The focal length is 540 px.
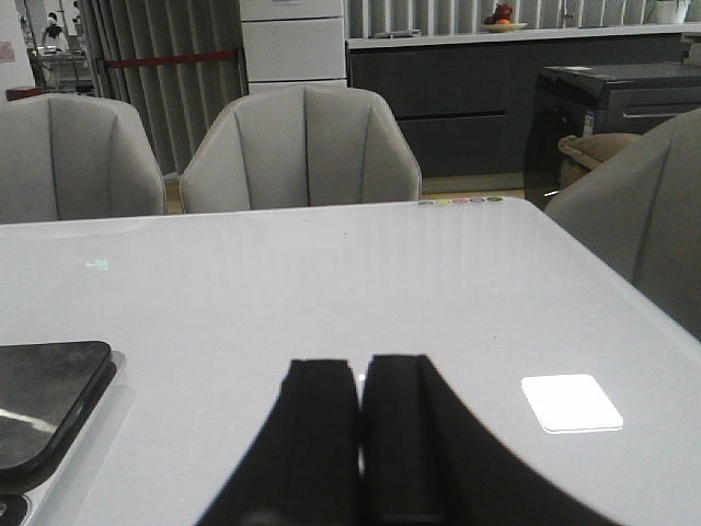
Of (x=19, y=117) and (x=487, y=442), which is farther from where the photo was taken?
(x=19, y=117)

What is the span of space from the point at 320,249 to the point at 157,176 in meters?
0.495

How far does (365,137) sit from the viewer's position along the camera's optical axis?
43.18 inches

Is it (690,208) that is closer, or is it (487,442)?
(487,442)

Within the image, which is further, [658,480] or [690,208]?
[690,208]

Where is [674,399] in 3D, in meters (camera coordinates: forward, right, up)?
(0.404, 0.243, -0.111)

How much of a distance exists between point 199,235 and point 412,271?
0.330m

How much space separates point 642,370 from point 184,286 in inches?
18.41

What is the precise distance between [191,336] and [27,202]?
31.85 inches

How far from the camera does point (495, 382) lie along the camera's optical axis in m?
0.433

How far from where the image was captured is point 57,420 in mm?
356

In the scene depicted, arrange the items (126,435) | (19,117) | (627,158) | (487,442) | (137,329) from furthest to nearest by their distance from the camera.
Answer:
(19,117)
(627,158)
(137,329)
(126,435)
(487,442)

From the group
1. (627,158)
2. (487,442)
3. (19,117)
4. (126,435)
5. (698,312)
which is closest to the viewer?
(487,442)

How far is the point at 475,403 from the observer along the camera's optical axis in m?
0.410

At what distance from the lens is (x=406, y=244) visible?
708 millimetres

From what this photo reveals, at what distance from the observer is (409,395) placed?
105mm

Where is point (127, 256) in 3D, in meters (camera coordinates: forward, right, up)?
(0.715, -0.290, -0.009)

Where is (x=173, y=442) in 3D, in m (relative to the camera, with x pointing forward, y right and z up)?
(0.385, -0.123, -0.136)

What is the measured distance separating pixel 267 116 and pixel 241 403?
2.687ft

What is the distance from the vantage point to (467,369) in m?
0.450

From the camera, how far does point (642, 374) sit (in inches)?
17.08

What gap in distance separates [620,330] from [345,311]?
0.257 meters

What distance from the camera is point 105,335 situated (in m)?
0.529
